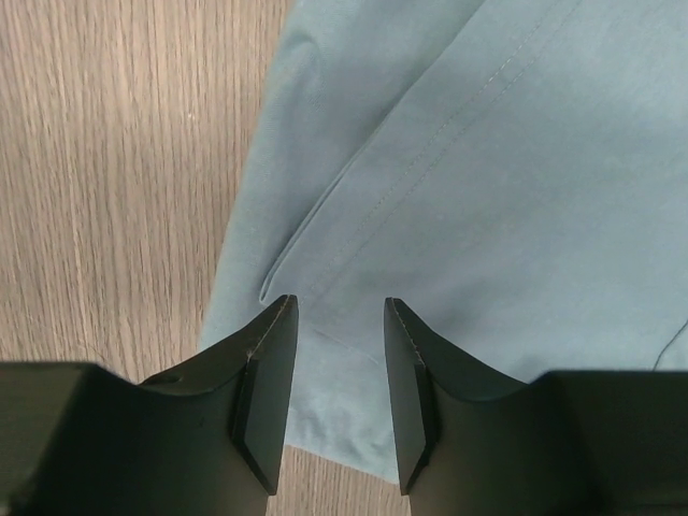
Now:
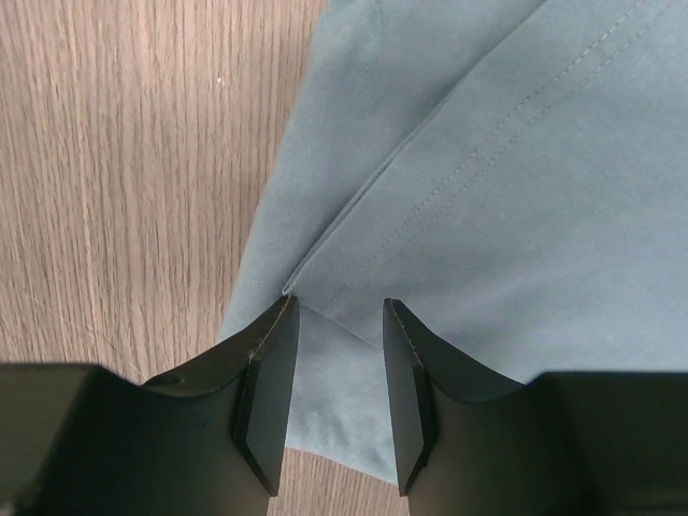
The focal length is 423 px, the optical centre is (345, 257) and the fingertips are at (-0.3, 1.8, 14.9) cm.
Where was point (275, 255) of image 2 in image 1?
[246, 263]
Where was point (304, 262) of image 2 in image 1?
[275, 269]
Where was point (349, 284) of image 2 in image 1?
[314, 287]
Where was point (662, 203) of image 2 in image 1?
[570, 200]
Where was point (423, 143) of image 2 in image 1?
[367, 160]
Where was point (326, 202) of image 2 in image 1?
[287, 214]
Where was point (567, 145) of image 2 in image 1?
[487, 155]
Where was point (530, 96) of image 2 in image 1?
[452, 116]
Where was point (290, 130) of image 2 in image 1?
[252, 154]
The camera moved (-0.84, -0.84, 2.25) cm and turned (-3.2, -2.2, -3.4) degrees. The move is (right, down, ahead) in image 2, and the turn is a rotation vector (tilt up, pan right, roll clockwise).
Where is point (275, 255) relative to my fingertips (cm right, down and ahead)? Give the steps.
Match in image 1: (246, 263)
Lens distortion: small
Corrected for the turn = (246, 263) rotated by (3.2, 2.2, 3.4) degrees = (263, 234)
Disparity in y = 234 − 255 = -21 px
Pixels from centre = 234 − 257 = -23 px
Depth = (focal length × move down − pixels from centre × move ahead) ÷ disparity = (423 × (-0.84) − (-23) × 2.25) ÷ (-21) = (-355.32 − (-51.75)) ÷ (-21) = -303.57 ÷ (-21) = 14.5 cm
Right of the camera = (x − centre x) × depth ÷ focal length = (275 − 345) × 14.5 ÷ 423 = -2.4 cm
Down from the camera = (y − centre y) × depth ÷ focal length = (255 − 257) × 14.5 ÷ 423 = -0.1 cm
From the fingertips = (right, down, depth) − fingertips = (-2.4, -0.1, 14.5) − (-0.3, 1.8, 14.9) = (-2.1, -1.9, -0.4) cm
Would closing now pinch that exact spot? maybe
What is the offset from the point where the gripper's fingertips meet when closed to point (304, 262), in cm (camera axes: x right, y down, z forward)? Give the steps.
Match in image 1: (275, 269)
Lens distortion: small
Corrected for the turn = (275, 269) rotated by (3.2, 2.2, 3.4) degrees = (292, 242)
Disparity in y = 242 − 262 = -20 px
Pixels from centre = 242 − 257 = -15 px
Depth = (focal length × move down − pixels from centre × move ahead) ÷ disparity = (423 × (-0.84) − (-15) × 2.25) ÷ (-20) = (-355.32 − (-33.75)) ÷ (-20) = -321.57 ÷ (-20) = 16.1 cm
Right of the camera = (x − centre x) × depth ÷ focal length = (304 − 345) × 16.1 ÷ 423 = -1.6 cm
Down from the camera = (y − centre y) × depth ÷ focal length = (262 − 257) × 16.1 ÷ 423 = 0.2 cm
From the fingertips = (right, down, depth) − fingertips = (-1.6, 0.2, 16.1) − (-0.3, 1.8, 14.9) = (-1.3, -1.6, 1.2) cm
Would closing now pinch that exact spot? no
